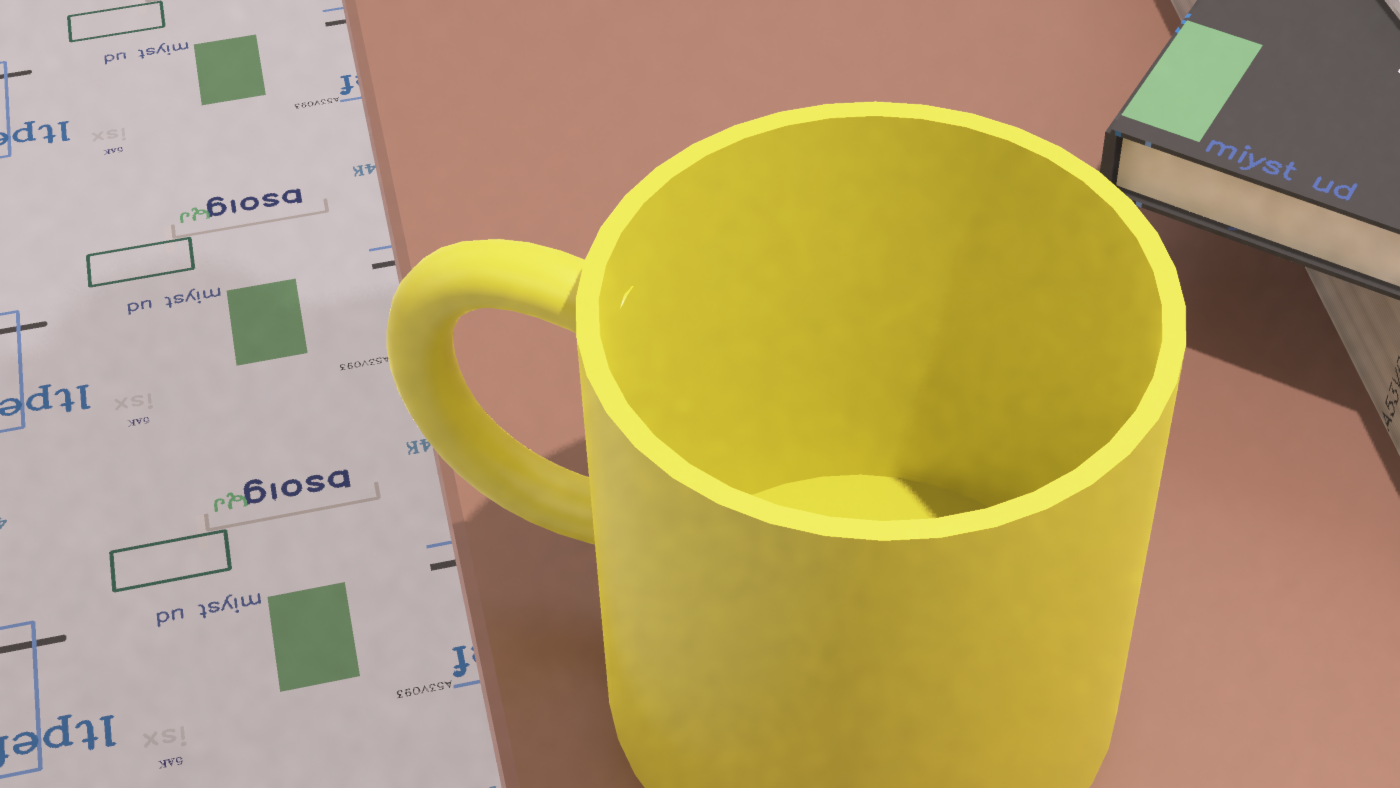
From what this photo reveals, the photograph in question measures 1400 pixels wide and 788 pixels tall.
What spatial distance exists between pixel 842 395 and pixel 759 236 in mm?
41

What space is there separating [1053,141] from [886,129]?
0.406ft

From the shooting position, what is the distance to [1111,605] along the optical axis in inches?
12.57

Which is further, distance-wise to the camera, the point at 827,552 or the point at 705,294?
the point at 705,294

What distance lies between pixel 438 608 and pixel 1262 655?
1.12 metres

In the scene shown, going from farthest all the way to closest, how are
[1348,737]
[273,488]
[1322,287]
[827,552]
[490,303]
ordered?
[273,488] → [1322,287] → [1348,737] → [490,303] → [827,552]

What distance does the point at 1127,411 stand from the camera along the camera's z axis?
1.102ft

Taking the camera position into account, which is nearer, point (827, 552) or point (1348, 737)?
point (827, 552)

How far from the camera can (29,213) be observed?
67.34 inches

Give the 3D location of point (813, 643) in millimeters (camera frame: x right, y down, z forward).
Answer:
(14, 32, 302)

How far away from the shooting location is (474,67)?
0.47m

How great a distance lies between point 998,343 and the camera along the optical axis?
36.1 centimetres

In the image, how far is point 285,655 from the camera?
1.44 meters

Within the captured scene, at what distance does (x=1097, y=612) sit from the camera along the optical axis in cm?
31.6

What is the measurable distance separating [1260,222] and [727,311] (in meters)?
0.09

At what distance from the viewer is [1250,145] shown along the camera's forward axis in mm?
386

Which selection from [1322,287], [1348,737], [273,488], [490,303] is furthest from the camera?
[273,488]

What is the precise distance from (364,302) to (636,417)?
1364 mm

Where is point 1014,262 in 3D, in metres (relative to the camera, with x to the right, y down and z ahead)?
(0.046, -0.019, 0.347)

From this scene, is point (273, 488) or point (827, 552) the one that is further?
point (273, 488)

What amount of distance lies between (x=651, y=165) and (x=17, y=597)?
1119mm

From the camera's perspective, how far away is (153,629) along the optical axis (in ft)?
4.79

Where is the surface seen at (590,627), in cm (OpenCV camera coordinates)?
(-1.7, 3.7, 38.0)
